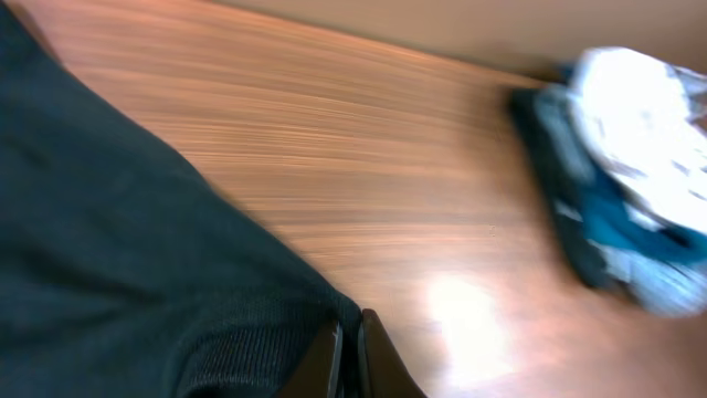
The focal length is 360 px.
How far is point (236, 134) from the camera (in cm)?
31.2
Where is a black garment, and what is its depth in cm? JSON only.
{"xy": [162, 304], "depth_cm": 23.8}
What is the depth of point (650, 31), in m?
0.481
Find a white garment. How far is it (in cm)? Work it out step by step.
Location: (644, 142)
Edges: (638, 53), (638, 208)
Apparent size = 208 - 53 = 155 px
True size ≈ 16.4 cm
Distance from the camera = focal length · true size / apparent size = 360 · 16.4 / 155 = 38.1 cm
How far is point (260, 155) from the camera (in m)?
0.314
